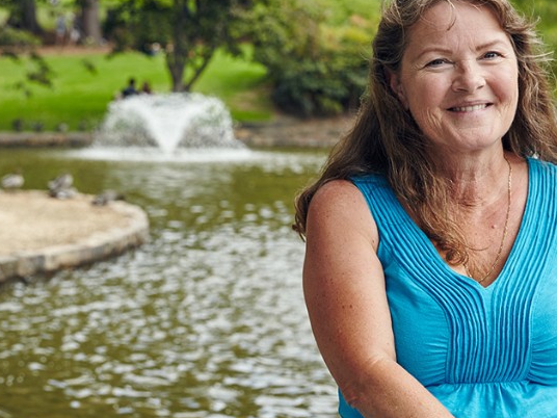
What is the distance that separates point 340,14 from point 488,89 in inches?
1148

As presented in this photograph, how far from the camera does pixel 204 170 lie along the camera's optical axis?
768 inches

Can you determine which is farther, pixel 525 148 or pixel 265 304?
pixel 265 304

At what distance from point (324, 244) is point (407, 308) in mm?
203

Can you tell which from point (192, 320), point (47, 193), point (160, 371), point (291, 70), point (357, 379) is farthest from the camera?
point (291, 70)

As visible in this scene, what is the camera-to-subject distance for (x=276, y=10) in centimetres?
2663

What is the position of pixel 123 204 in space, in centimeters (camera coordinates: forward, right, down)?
(1473, -176, -5)

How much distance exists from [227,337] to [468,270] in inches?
244

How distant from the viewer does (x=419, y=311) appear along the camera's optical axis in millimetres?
2352

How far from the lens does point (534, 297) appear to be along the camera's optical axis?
2.35m

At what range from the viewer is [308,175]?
61.3 feet

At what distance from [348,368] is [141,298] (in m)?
7.72

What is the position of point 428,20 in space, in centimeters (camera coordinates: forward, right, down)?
(247, 29, -36)

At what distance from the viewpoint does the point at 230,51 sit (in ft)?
89.6

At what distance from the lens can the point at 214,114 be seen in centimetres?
2400

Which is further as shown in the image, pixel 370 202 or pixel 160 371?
pixel 160 371

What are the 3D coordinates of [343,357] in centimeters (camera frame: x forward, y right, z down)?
(233, 12, 27)

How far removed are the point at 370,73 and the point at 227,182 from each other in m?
15.0

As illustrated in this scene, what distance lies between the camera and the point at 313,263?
2.43 meters

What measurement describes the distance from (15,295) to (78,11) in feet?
106

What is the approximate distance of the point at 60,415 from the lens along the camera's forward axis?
686 cm

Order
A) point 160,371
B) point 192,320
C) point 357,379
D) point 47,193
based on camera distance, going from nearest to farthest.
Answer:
point 357,379, point 160,371, point 192,320, point 47,193

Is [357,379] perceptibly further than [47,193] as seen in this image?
No
